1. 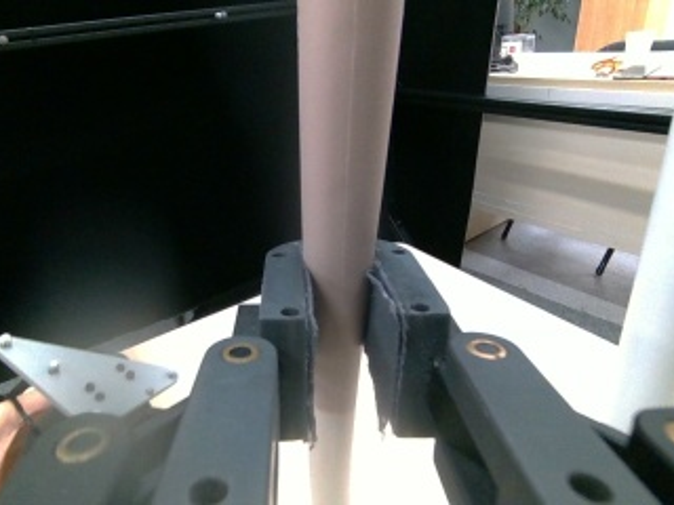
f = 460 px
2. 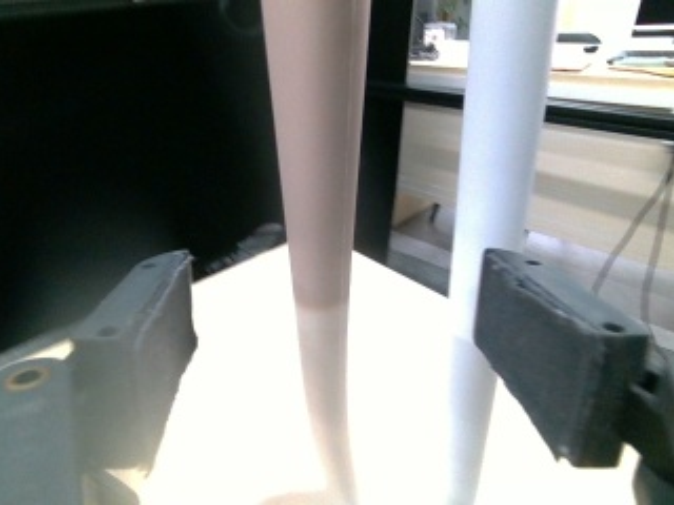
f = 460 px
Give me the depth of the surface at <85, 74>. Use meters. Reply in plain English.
About 1.13 metres from the camera.

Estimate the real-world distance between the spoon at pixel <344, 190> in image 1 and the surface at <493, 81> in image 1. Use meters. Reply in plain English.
1.72 metres or so.

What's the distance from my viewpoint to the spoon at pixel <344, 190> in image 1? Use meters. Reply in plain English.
Estimated at 0.08 metres.

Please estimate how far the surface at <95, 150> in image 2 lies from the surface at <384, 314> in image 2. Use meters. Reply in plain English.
Somewhere around 1.05 metres.

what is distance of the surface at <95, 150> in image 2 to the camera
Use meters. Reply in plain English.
Roughly 1.22 metres from the viewpoint.

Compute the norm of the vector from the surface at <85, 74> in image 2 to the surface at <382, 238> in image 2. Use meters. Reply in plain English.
It's about 1.04 metres.

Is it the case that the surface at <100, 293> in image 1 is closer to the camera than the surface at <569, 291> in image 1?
yep

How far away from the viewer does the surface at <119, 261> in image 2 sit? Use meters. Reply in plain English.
It's about 1.40 metres away.

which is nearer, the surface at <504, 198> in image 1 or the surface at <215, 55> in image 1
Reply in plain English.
The surface at <215, 55> in image 1, I think.

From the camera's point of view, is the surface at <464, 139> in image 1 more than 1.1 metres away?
yep

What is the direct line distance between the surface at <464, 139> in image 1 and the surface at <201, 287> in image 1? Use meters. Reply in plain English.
roughly 0.98 metres

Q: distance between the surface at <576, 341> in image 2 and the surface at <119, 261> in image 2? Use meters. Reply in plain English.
Just about 1.52 metres.

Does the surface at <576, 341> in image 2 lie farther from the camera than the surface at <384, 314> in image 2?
nope

